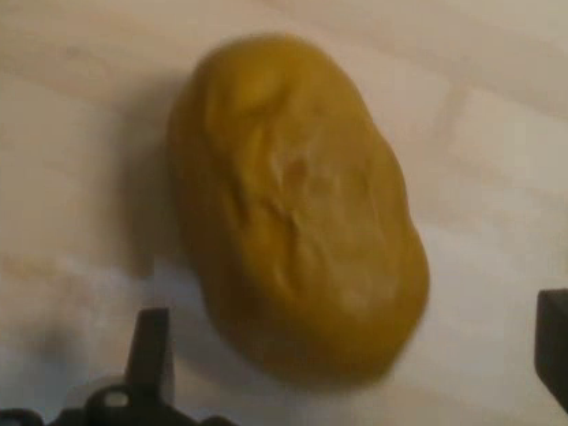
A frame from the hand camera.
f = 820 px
**The yellow-brown potato at (x=302, y=239): how long (cm)? A rough figure will do.**
9 cm.

**10 cm of clearance, enough for the yellow-brown potato at (x=302, y=239)? Yes or no?**
Yes.

**What's the z-distance of the yellow-brown potato at (x=302, y=239) from the camera (cm)? A rough figure will do.**
20 cm.

